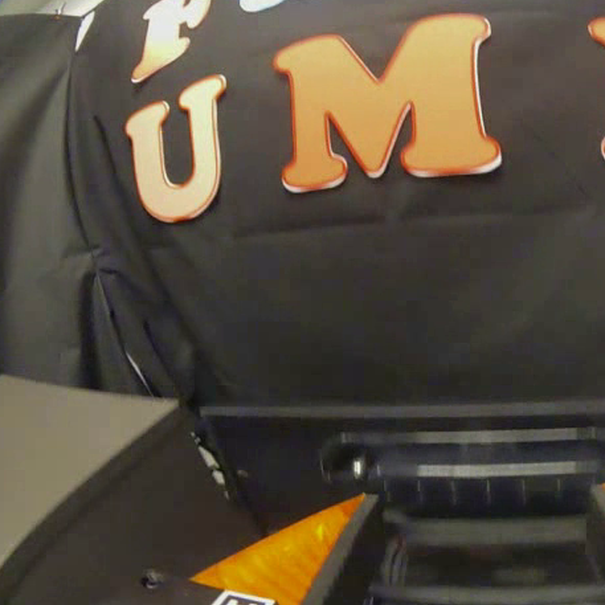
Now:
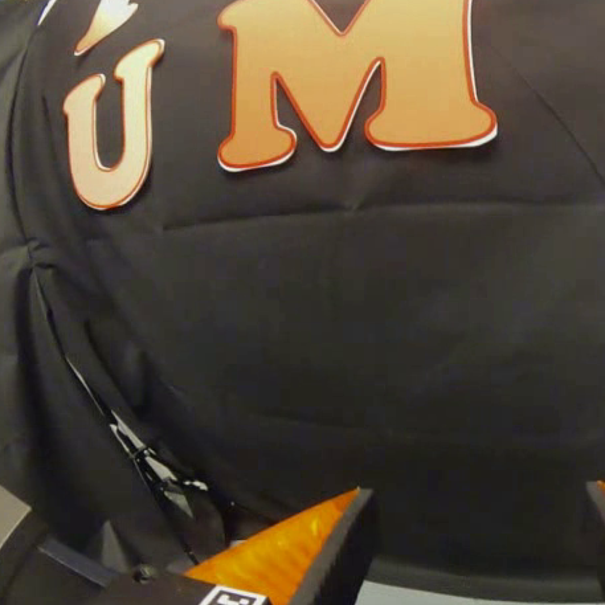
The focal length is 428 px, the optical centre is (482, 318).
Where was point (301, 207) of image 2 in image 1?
[349, 219]
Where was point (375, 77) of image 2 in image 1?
[407, 117]
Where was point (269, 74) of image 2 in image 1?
[322, 113]
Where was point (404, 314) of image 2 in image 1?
[434, 304]
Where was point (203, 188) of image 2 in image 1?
[265, 203]
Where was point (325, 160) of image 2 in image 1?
[369, 182]
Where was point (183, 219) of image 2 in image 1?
[248, 229]
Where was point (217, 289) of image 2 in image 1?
[276, 288]
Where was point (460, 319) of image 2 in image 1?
[478, 307]
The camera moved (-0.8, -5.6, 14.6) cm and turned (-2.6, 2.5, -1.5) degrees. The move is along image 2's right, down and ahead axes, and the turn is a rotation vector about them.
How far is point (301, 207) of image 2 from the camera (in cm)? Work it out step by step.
Same point in image 1: (349, 219)
Lens distortion: too large to triangulate
Estimated depth ≈ 49.9 cm
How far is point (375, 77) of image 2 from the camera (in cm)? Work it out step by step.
Same point in image 1: (407, 117)
Lens distortion: too large to triangulate
Estimated depth ≈ 42.9 cm
